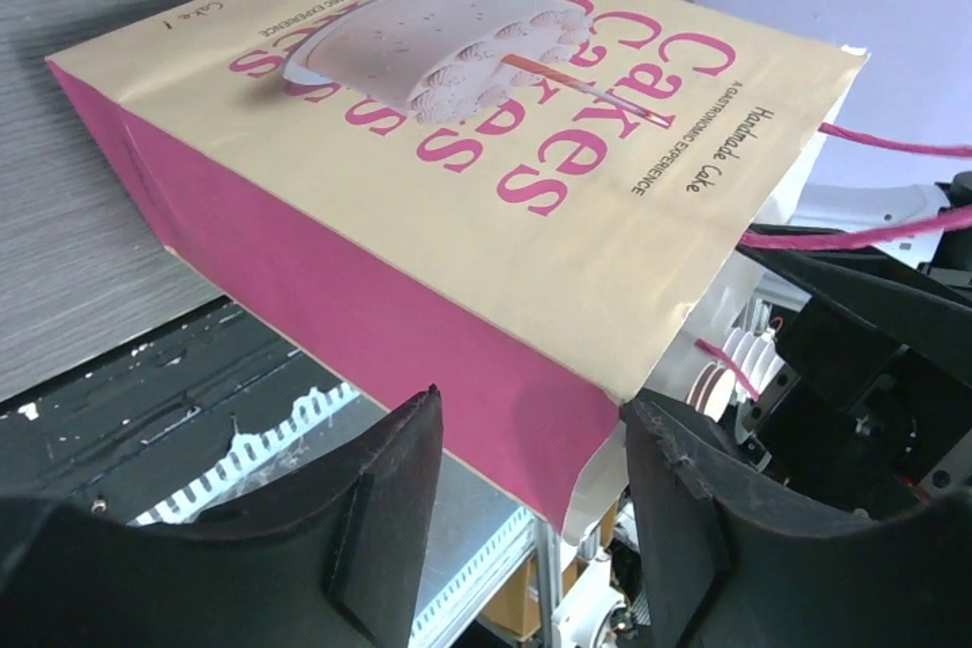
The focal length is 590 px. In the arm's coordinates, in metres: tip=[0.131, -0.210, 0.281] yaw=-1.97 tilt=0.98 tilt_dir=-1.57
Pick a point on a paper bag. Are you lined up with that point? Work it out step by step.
Paper bag: at (479, 249)
Going straight down, the gripper lands at: (97, 200)
Offset right in the image ≈ 0.021 m
Offset up in the image ≈ 0.025 m, after correcting for the viewing angle (in raw pixels, the point is below the landing spot)
Image right, in the arm's axes = (cos(yaw), sin(yaw)) = (cos(-1.97), sin(-1.97)) = (-0.389, -0.921)
Image up, in the arm's axes = (-sin(yaw), cos(yaw)) = (0.921, -0.389)
Move = offset right × image right + offset up × image up = 0.021 × (-0.389, -0.921) + 0.025 × (0.921, -0.389) = (0.015, -0.029) m
Goal = tip + move = (0.131, -0.210) + (0.015, -0.029) = (0.146, -0.239) m
Length of the move = √(0.015² + (-0.029)²) = 0.033 m
Lined up (within 0.02 m)? 0.033 ≥ 0.02, so no
